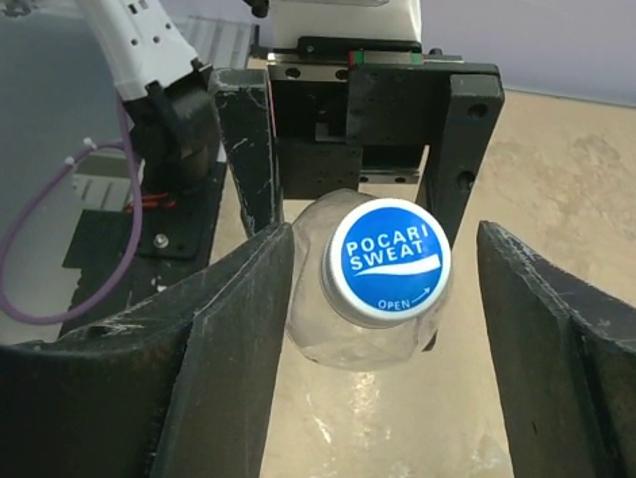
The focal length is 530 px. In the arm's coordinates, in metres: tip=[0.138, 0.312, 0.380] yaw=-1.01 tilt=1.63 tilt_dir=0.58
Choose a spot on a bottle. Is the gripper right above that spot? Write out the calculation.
Bottle: pixel (371, 286)
Going straight down, the gripper lands: below the picture
Offset right in the picture ≈ -0.006 m
Offset up in the picture ≈ -0.026 m (measured parallel to the ground, though from here the point appears above the landing spot)
Picture right, in the arm's axes = (cos(yaw), sin(yaw)) = (cos(-1.01), sin(-1.01)) = (0.532, -0.847)
Picture up, in the arm's axes = (-sin(yaw), cos(yaw)) = (0.847, 0.532)
Move = offset right × picture right + offset up × picture up = -0.006 × (0.532, -0.847) + (-0.026) × (0.847, 0.532) = (-0.025, -0.009) m
Goal = tip + move = (0.138, 0.312) + (-0.025, -0.009) = (0.113, 0.303) m
Length of the move = √((-0.025)² + (-0.009)²) = 0.027 m
Lined up (within 0.02 m)? 0.027 ≥ 0.02, so no
